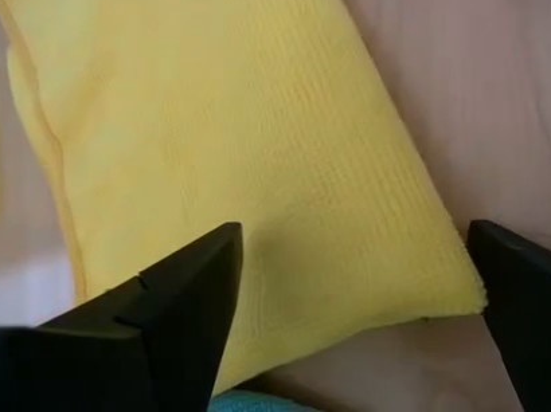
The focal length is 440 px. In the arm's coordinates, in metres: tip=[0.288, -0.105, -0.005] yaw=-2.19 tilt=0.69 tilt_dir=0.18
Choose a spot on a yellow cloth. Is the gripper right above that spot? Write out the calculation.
Yellow cloth: pixel (208, 112)
Where the gripper would land: (353, 250)
Gap right in the picture ~ -0.050 m
Gap up in the picture ~ 0.041 m
Picture right, in the arm's axes = (cos(yaw), sin(yaw)) = (cos(-2.19), sin(-2.19)) = (-0.580, -0.814)
Picture up, in the arm's axes = (-sin(yaw), cos(yaw)) = (0.814, -0.580)
Move = gap right * picture right + gap up * picture up = -0.050 * (-0.580, -0.814) + 0.041 * (0.814, -0.580) = (0.062, 0.017) m
Target = tip + move = (0.288, -0.105) + (0.062, 0.017) = (0.350, -0.088) m
Distance to move = sqrt(0.062**2 + 0.017**2) = 0.064 m
Lined up (within 0.02 m)? 0.064 >= 0.02, so no
